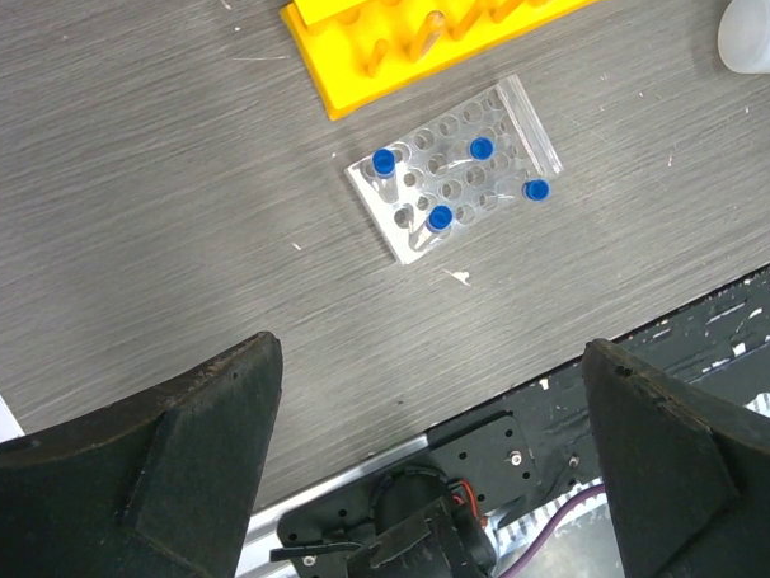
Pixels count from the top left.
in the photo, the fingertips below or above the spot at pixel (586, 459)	above
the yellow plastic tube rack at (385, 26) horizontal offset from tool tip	left: 3.3 cm
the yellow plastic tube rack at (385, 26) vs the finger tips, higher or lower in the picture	higher
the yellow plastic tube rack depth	36.5 cm
